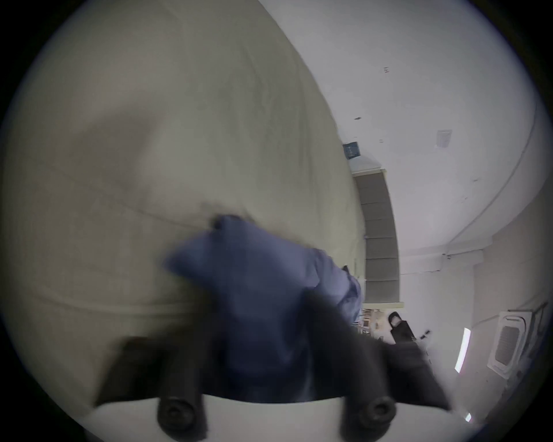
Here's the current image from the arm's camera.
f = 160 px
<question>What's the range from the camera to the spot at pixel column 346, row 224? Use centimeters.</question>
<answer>Around 54.3 centimeters</answer>
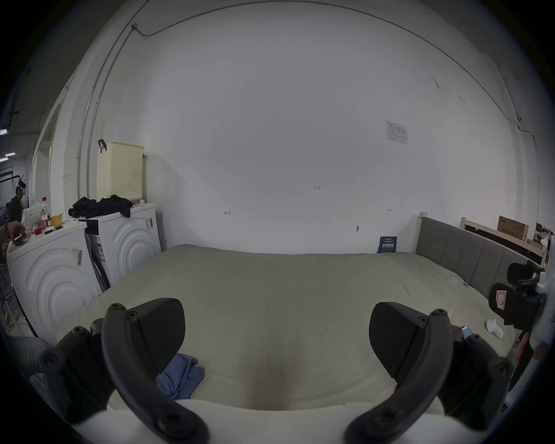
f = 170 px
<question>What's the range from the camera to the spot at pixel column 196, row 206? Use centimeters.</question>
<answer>Around 119.4 centimeters</answer>
